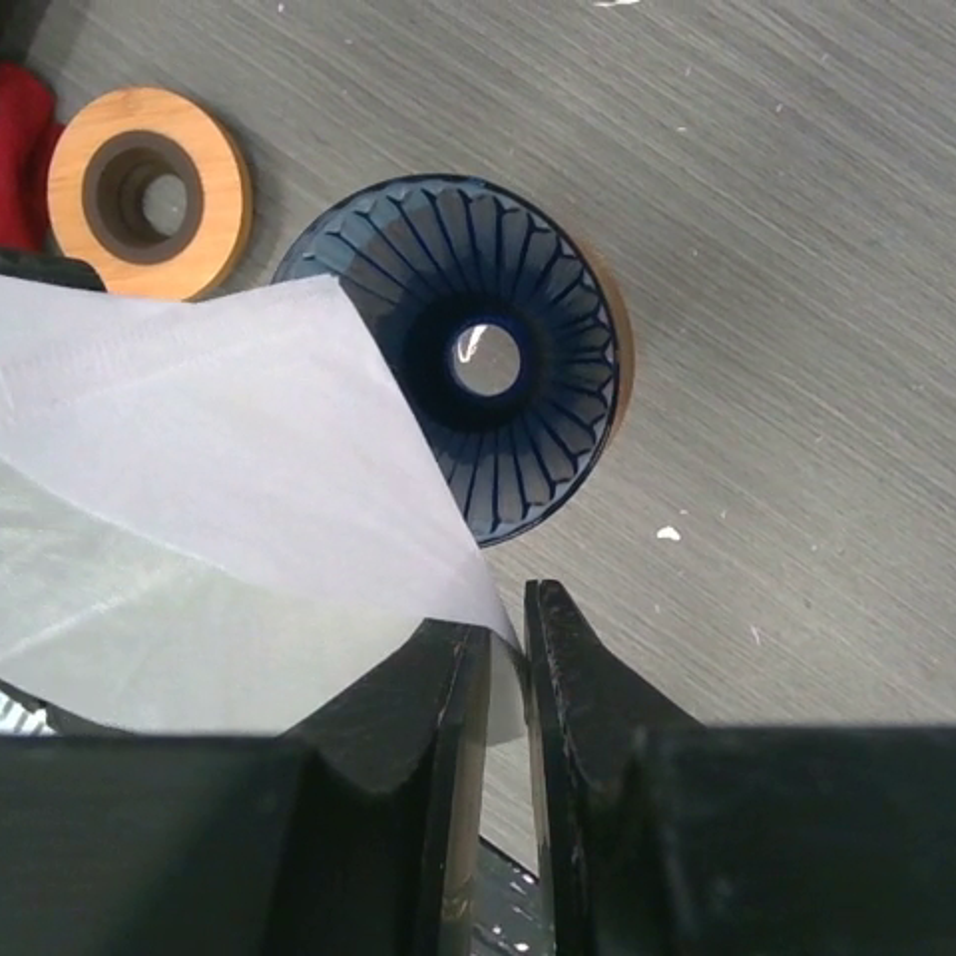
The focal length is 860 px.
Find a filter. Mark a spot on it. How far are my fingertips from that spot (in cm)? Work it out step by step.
Where the fingertips would meet: pixel (503, 593), depth ≈ 14.9 cm
Filter: pixel (480, 293), depth ≈ 26.8 cm
Forward = object depth - fingertip depth = 26.8 - 14.9 = 11.9 cm
Right of the fingertips ≈ -1.0 cm
Down from the fingertips ≈ -7.9 cm
Total distance = √(forward² + right² + down²) = √(11.9² + (-1.0)² + (-7.9)²) = 14.3 cm
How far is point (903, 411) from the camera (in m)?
0.390
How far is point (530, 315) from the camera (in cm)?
25.9
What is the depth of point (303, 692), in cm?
15.1
